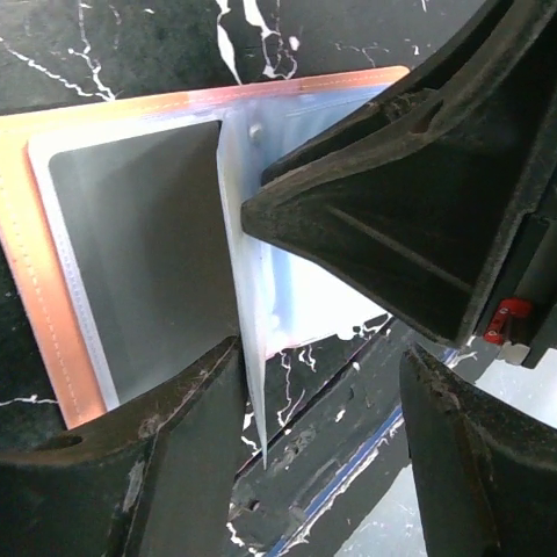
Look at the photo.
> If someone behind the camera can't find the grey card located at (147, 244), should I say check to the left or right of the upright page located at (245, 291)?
left
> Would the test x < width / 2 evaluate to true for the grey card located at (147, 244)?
yes
